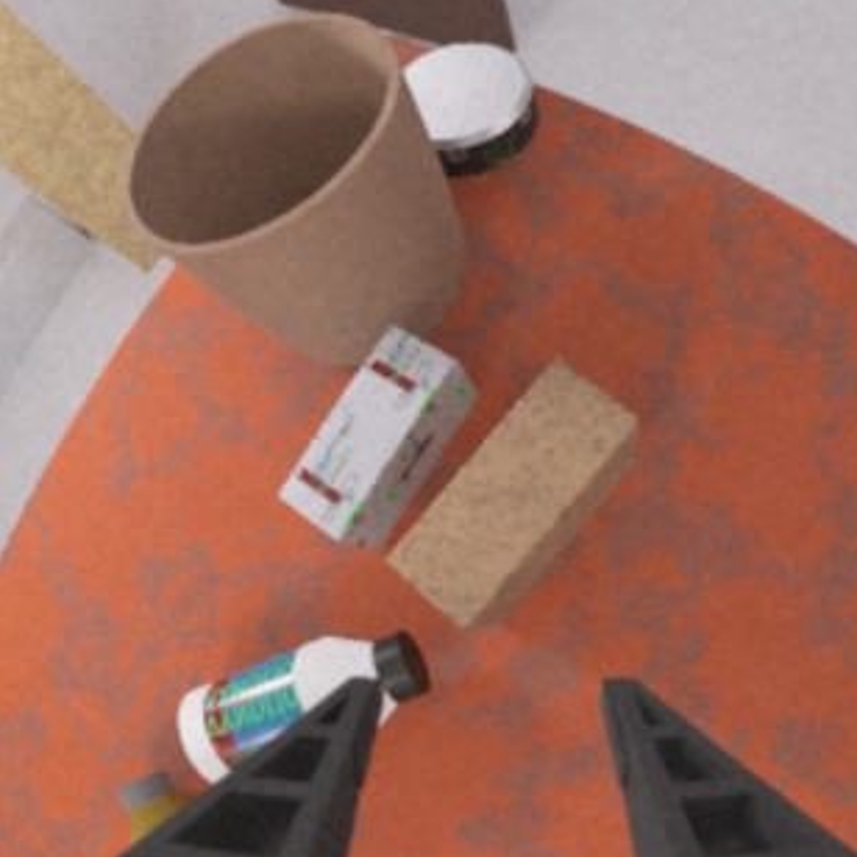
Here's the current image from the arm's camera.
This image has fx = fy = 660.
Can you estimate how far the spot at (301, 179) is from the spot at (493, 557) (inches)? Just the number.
9.6

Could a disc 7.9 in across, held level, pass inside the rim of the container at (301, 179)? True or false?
false

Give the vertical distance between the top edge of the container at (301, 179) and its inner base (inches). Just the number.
5.0

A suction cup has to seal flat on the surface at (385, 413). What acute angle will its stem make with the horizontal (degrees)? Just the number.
90

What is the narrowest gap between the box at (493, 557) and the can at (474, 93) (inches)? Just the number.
5.8

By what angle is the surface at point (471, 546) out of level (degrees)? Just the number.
0

